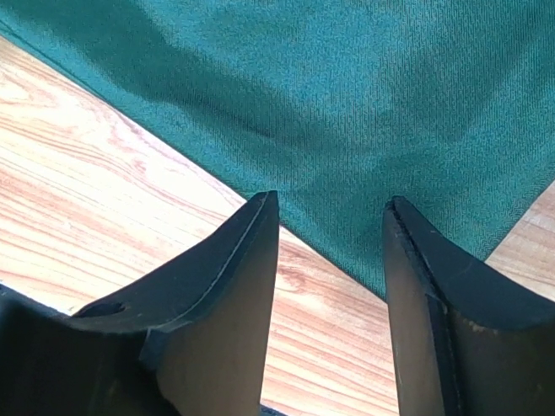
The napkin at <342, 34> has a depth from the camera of 7in.
